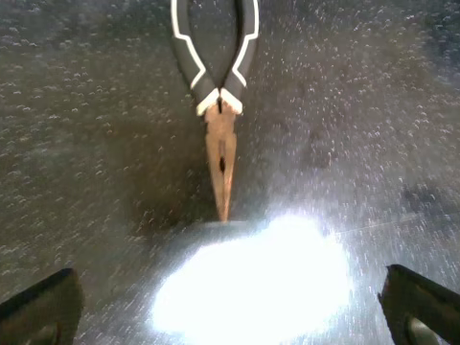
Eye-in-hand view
Depth aside, aligning with the pliers needs a move of 0.5 inches to the left and 1.0 inches up.
According to the wrist camera, the black handle @ x=195, y=73 sits relative to the claw's center line at 1.8 inches up.
The distance between the lens and the pliers is 7.7 inches.
